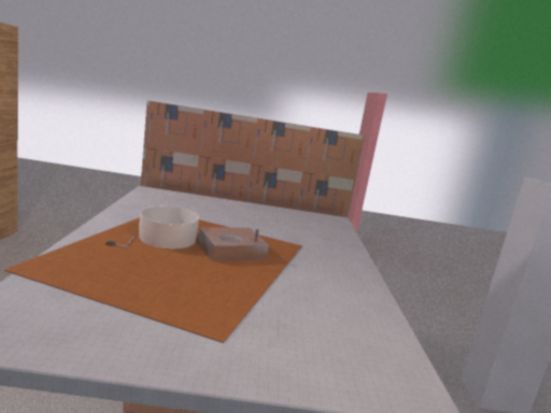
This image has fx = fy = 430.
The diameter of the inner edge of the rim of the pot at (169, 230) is 12.8cm.
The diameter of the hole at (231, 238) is 5.2cm.
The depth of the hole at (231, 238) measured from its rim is 0.7cm.
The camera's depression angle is 15 degrees.
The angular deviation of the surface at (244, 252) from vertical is 0 degrees.
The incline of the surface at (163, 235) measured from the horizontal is 88 degrees.
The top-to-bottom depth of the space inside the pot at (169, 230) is 4.9cm.
